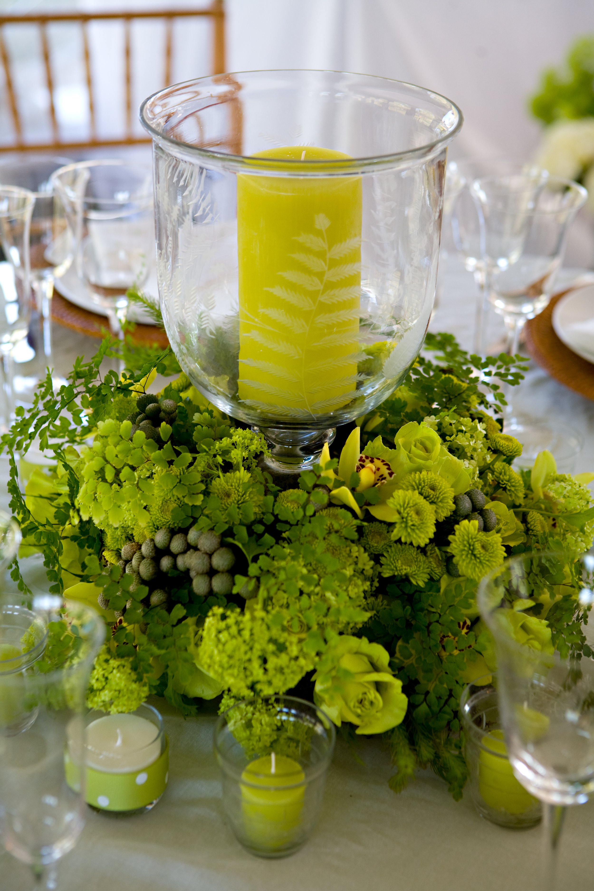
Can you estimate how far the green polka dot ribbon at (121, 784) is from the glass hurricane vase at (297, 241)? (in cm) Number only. 32
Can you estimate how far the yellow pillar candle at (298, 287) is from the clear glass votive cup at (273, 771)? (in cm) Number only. 27
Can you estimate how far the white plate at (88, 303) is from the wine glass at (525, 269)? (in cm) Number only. 42
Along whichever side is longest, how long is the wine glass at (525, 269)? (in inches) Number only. 10
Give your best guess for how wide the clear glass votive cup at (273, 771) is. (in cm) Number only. 6
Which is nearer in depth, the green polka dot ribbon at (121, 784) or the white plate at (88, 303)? green polka dot ribbon
